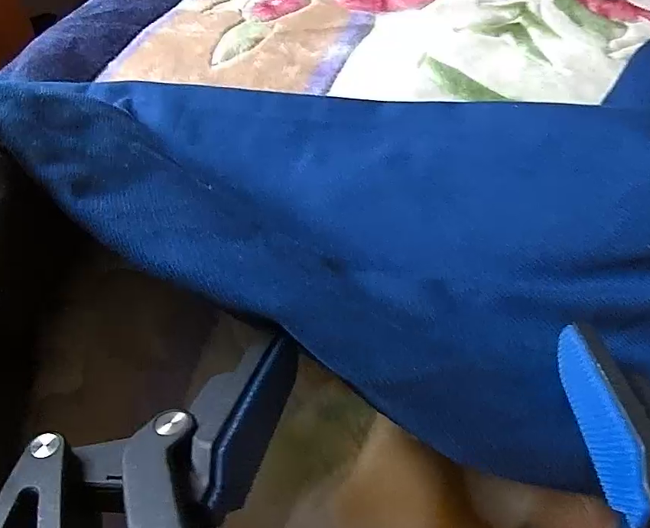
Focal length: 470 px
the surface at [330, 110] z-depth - 21.2 cm
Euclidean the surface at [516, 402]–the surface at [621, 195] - 7.2 cm
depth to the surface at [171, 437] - 7.6 cm
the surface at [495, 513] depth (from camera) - 12.2 cm
